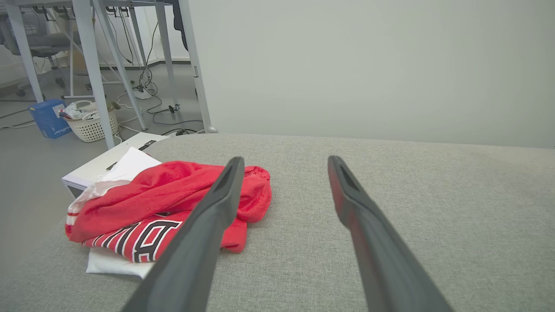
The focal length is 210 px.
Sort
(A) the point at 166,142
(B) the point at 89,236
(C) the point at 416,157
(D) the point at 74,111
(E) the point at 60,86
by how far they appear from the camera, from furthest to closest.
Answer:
(E) the point at 60,86 > (D) the point at 74,111 > (A) the point at 166,142 > (C) the point at 416,157 > (B) the point at 89,236

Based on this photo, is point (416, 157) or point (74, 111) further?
point (74, 111)

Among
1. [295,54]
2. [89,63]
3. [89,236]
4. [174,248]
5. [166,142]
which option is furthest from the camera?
[89,63]

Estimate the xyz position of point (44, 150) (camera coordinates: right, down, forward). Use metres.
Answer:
(-1.288, 0.009, 1.109)

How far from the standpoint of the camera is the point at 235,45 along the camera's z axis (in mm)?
597

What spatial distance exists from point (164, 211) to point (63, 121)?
5.041ft

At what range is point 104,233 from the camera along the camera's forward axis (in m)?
0.205

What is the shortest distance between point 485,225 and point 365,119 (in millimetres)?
440

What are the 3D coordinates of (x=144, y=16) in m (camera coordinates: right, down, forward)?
(-1.503, -1.510, 2.337)

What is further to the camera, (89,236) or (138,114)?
(138,114)

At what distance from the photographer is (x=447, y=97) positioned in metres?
0.579

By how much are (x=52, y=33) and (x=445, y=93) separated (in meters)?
2.868

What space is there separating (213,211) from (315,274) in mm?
186

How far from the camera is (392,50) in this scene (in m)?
0.540

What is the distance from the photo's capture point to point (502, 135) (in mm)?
610

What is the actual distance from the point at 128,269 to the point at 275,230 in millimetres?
153

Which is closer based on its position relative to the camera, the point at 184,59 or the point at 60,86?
the point at 60,86

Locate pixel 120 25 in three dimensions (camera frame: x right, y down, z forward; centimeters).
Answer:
(-162.1, -128.2, 211.7)

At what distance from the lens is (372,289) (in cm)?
5.8

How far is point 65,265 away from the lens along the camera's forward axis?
226 mm

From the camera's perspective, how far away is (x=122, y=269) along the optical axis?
0.200 meters

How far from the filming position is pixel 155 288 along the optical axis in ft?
0.166

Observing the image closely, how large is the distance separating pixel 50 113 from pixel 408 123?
1.764m
